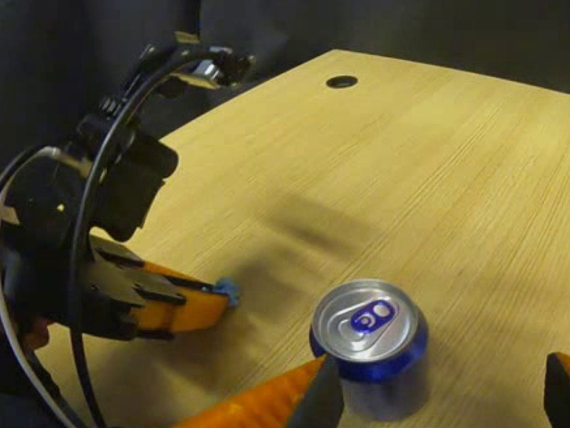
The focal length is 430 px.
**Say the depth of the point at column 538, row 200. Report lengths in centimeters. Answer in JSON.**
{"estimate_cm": 33.5}

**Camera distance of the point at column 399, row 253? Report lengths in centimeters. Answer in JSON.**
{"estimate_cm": 33.3}

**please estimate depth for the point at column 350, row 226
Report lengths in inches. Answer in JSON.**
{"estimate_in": 14.8}

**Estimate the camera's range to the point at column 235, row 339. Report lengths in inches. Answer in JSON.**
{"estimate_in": 12.1}

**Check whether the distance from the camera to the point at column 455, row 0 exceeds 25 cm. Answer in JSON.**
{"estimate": true}

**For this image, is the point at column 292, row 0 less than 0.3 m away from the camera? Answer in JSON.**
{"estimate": false}

